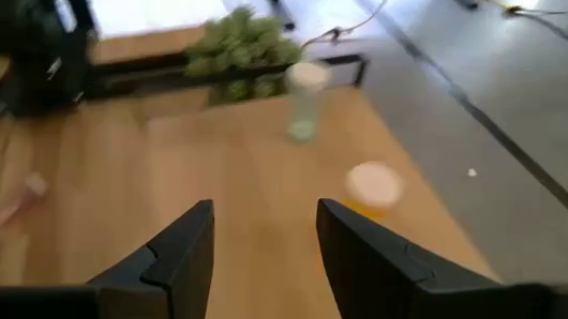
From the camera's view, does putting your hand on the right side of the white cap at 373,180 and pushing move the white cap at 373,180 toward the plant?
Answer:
Yes
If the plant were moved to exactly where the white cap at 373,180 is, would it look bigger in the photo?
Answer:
Yes
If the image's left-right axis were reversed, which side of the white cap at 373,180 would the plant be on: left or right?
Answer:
Right
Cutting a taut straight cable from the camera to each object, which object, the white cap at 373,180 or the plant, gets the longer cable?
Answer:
The plant
